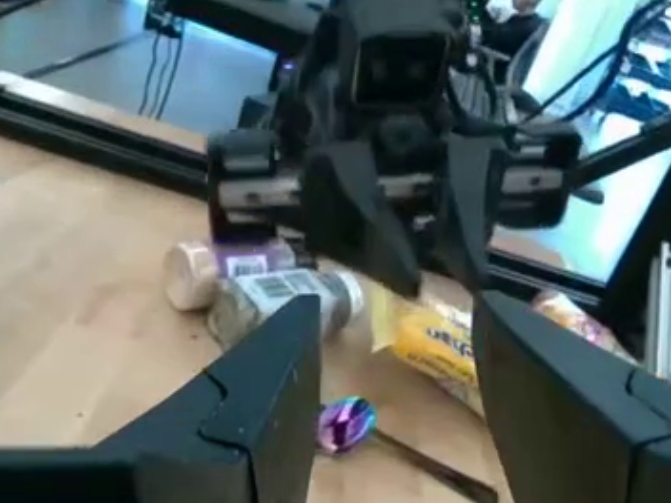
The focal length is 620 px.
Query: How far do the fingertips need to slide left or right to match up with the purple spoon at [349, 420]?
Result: Left: 2 mm.
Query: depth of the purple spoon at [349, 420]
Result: 358 mm.
